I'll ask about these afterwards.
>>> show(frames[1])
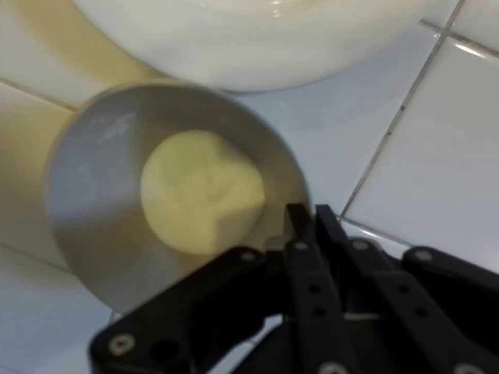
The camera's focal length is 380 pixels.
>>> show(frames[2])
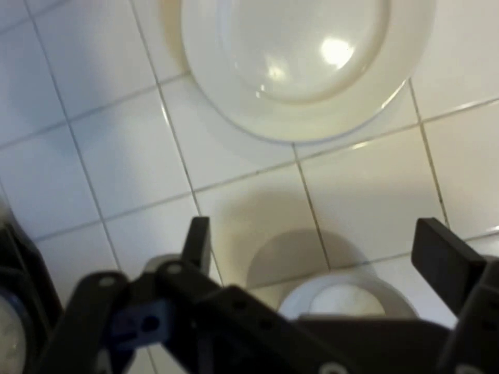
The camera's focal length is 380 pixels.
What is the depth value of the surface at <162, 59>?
14.8 inches
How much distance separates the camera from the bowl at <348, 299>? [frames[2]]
14.7 inches
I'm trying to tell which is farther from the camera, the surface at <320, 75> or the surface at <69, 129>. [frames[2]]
the surface at <69, 129>
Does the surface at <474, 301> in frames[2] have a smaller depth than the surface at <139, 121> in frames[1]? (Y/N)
Y
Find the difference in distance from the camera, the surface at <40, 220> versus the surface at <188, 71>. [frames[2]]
2.6 inches
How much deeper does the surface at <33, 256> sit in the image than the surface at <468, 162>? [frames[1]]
1.9 inches
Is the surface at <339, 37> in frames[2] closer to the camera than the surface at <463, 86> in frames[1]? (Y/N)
N
